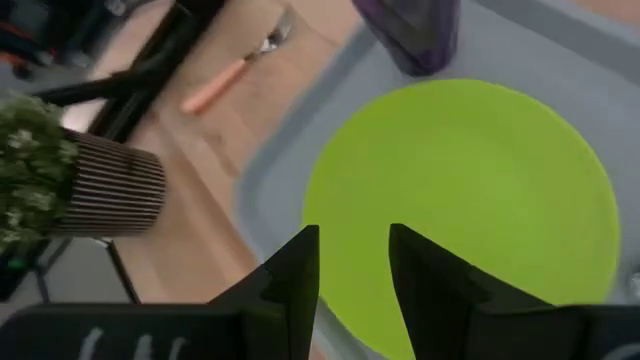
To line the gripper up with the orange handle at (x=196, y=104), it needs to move 17.9 centimeters to the left.
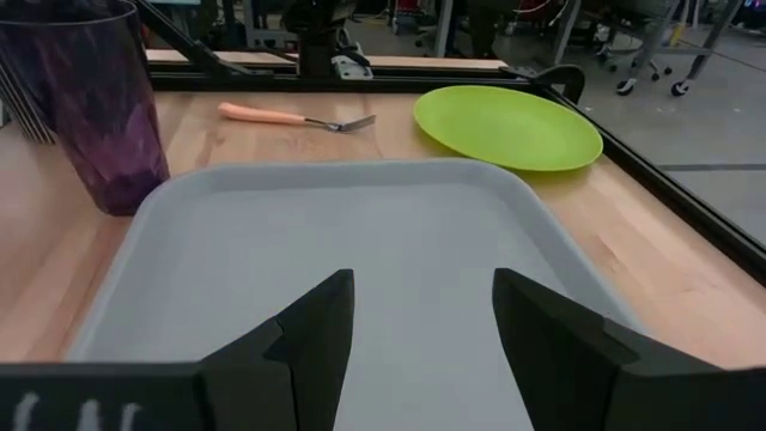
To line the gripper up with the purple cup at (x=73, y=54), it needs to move 21.6 centimeters to the left.
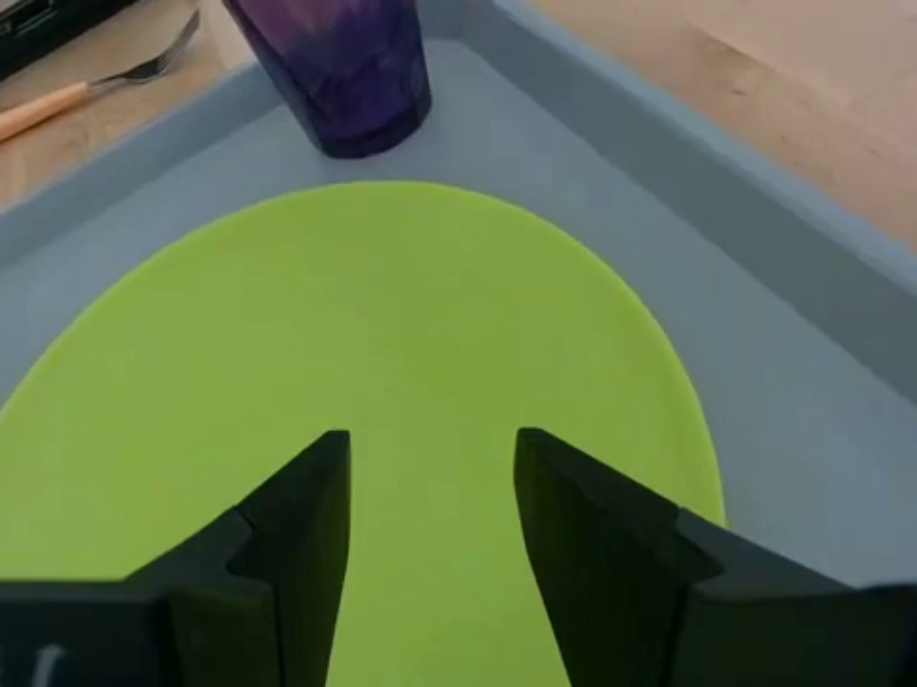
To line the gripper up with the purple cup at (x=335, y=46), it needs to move 2.5 centimeters to the left.
